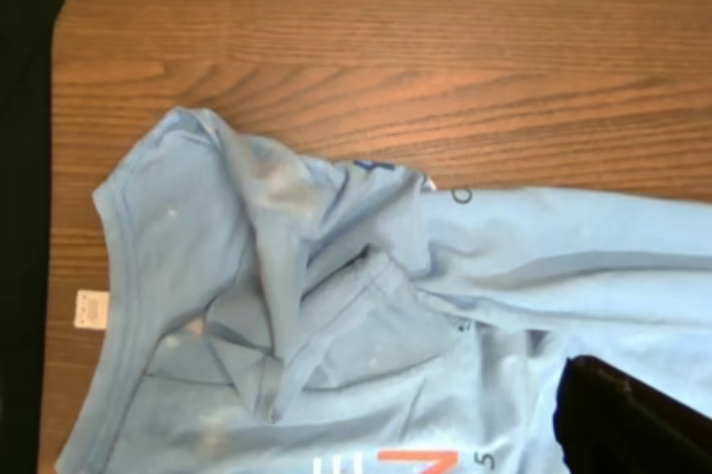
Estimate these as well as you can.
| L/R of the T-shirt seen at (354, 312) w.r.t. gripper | right |
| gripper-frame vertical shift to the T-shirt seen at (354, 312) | down by 189 millimeters |
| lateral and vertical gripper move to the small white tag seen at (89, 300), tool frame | left by 136 millimeters and down by 194 millimeters |
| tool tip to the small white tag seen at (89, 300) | 351 millimeters |
